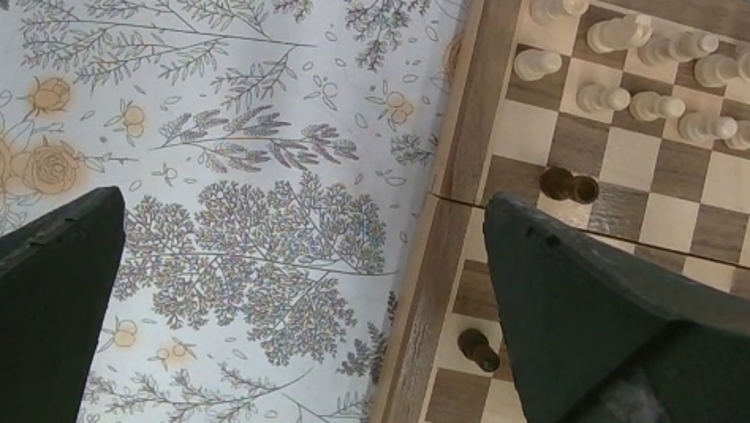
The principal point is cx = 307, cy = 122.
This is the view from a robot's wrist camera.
the fingertips are the origin. camera axes are x right, y down, z forward. where is the brown chessmen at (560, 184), in centimetres?
Answer: (12.9, 1.2, 15.9)
camera frame is x right, y down, z forward. where is the pale pawn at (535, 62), in centimetres?
Answer: (11.3, -3.0, 30.6)
